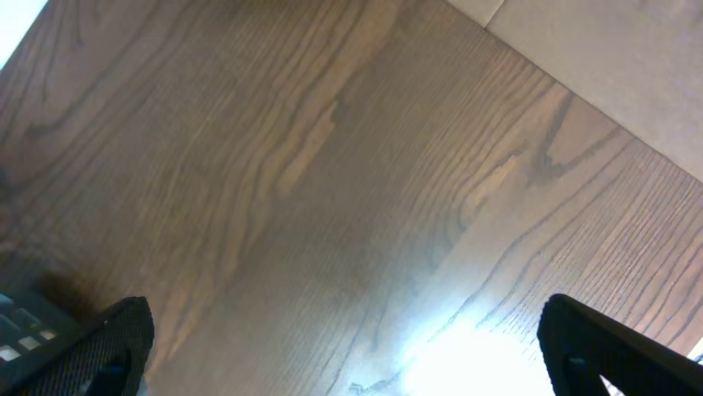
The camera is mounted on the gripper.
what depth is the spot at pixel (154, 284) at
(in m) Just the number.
0.403
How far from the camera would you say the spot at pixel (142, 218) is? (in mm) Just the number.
402
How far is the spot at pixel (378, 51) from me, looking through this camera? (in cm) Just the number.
38.7
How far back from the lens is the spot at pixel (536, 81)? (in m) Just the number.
0.381
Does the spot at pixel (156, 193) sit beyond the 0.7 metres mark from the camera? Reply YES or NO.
NO
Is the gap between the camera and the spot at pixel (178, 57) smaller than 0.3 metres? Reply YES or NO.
NO
